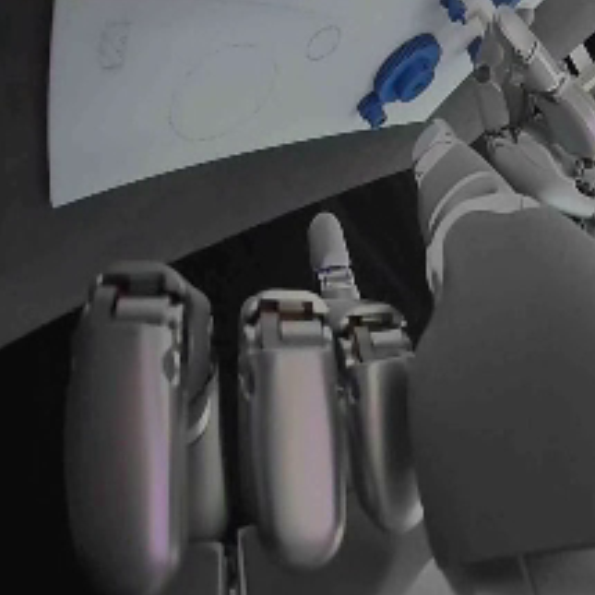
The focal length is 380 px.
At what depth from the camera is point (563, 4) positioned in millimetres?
302

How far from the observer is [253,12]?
153mm

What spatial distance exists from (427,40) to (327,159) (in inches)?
5.79

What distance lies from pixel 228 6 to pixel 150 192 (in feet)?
0.404

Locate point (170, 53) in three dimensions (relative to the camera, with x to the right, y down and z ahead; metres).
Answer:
(-0.060, -0.081, 0.149)

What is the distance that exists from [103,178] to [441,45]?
0.862 feet

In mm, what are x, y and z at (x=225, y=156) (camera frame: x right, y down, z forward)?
(-53, -77, 259)

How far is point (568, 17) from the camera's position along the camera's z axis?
0.348 metres

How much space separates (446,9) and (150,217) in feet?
0.797

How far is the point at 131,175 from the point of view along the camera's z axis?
0.203m

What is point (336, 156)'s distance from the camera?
1.224ft

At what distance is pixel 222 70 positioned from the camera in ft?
0.578

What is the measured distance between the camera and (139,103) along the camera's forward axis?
0.163 metres

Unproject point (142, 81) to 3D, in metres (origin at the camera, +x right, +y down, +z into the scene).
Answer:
(-0.073, -0.072, 0.153)

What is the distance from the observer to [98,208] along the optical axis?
218mm

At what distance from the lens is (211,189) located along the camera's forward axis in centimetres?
28.4

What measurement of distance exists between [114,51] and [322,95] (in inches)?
6.08
